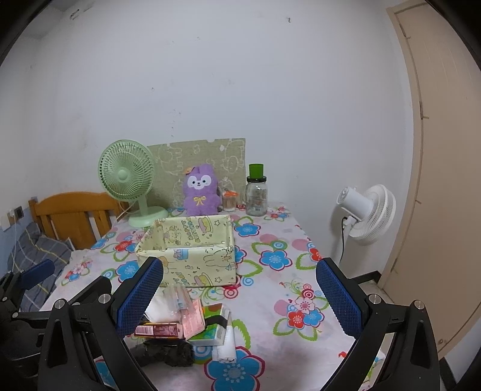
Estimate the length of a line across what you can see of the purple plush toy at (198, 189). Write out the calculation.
Actual span ≈ 12.9 cm
Opposite edges: (183, 190), (216, 188)
Span in the image = √((216 − 183)² + (190 − 188)²) = 33 px
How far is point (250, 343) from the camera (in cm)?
23.4
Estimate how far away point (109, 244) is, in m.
0.503
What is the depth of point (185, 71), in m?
0.602
